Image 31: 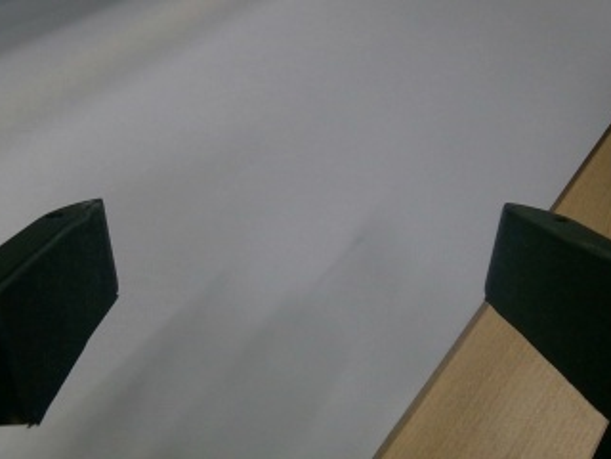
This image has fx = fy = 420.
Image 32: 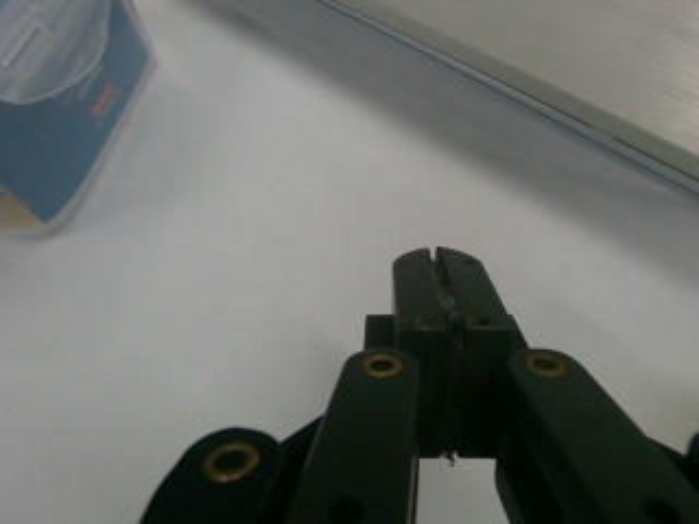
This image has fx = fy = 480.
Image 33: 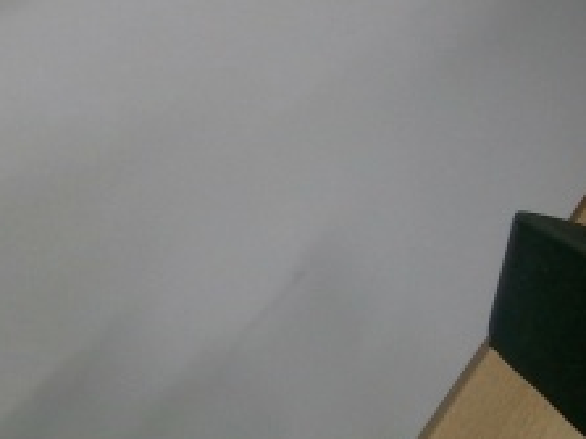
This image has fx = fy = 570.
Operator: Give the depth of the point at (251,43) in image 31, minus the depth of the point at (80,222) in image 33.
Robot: 5.4cm
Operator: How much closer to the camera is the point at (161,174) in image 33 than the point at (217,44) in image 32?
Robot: 8.1cm
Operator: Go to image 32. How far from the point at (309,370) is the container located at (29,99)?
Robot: 12.4cm
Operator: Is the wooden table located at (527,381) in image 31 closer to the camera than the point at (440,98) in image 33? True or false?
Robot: true
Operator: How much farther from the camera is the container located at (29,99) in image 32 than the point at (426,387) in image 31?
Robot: 2.4cm
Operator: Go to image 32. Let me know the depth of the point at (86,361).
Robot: 16.7cm
